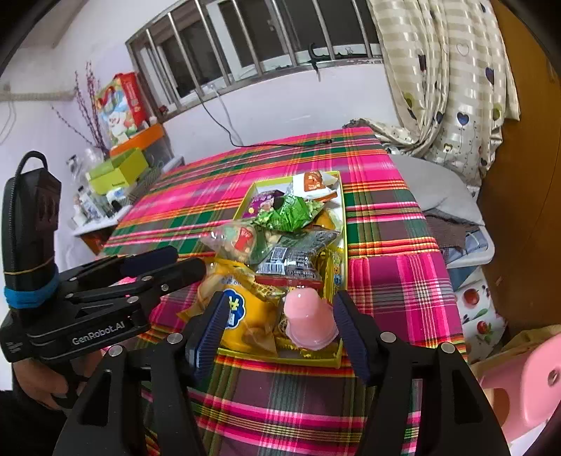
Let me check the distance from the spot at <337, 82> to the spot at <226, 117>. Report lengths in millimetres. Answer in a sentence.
The distance from the spot at <337, 82> to the spot at <226, 117> is 470 mm.
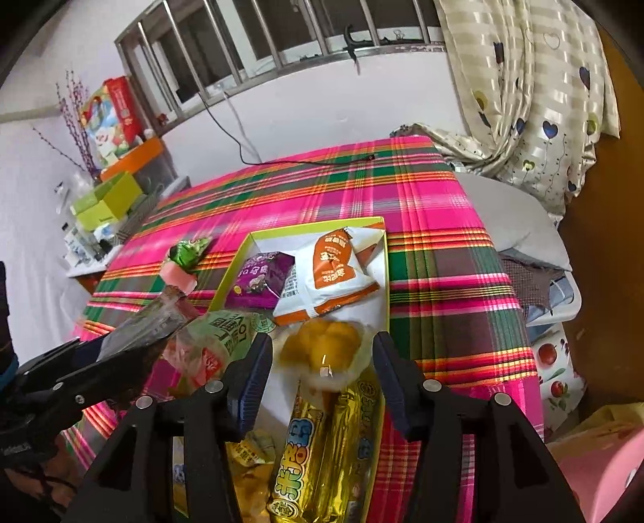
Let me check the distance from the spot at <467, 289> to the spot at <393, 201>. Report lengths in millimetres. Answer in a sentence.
The distance from the spot at <467, 289> to the spot at <393, 201> is 158 mm.
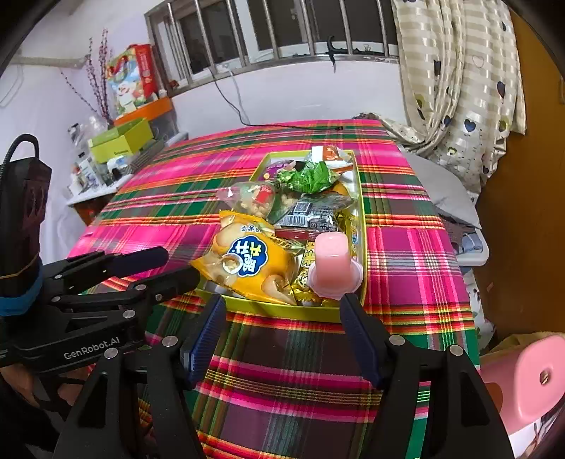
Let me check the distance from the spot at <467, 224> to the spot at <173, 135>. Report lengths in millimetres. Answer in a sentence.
The distance from the spot at <467, 224> to the spot at <173, 135> is 1292 mm.
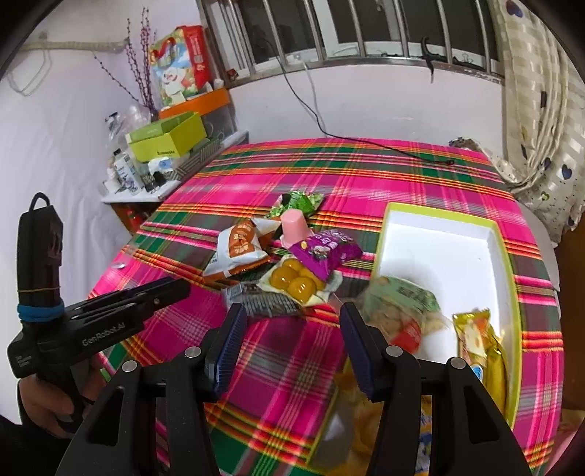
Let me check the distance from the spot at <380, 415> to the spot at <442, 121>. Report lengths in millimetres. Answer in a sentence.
The distance from the spot at <380, 415> to the spot at <442, 121> is 769 mm.
